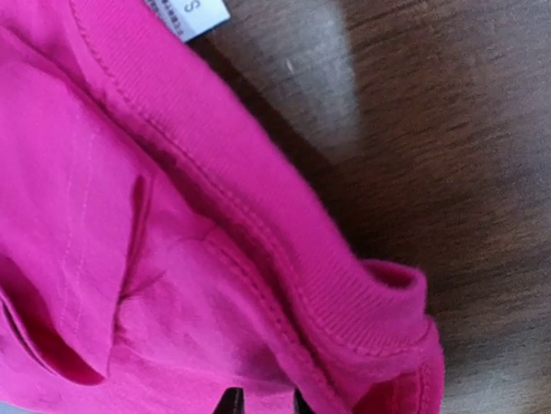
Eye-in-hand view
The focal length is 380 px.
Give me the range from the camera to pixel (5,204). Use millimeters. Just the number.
102
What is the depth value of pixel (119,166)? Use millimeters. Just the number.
74
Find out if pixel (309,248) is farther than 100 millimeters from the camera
no
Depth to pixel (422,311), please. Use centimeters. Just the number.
6.7
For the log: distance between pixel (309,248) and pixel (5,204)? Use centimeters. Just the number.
10.1
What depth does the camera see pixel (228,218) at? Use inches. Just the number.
2.9
